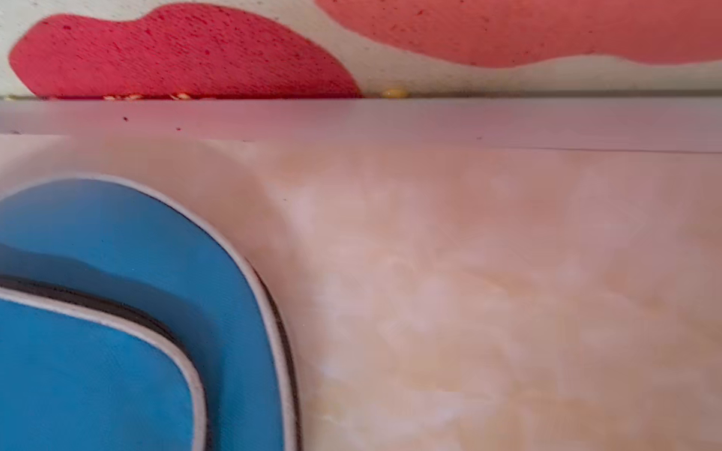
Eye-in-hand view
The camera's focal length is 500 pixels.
Query: Looking at this photo, what's the depth of the blue case near 70,391 (centimeters)? Number only.
Result: 15.6
Query: Give me the depth of the spot at pixel 411,205. (in centimeters) Number only.
Result: 20.4
Query: Measure how far the spot at pixel 604,57 and the blue case near 70,391 are from each other. (in centimeters) Number only.
Result: 21.9
Query: Could you tell me how far apart the spot at pixel 289,304 and the spot at pixel 691,410 really are (centimeters)? Number only.
Result: 12.8
Query: Which one is more in the foreground, the spot at pixel 40,165 or the spot at pixel 691,410?
Result: spot at pixel 691,410
Query: How far does the camera sit from the spot at pixel 289,304 (centimeters)? Number only.
Result: 20.0
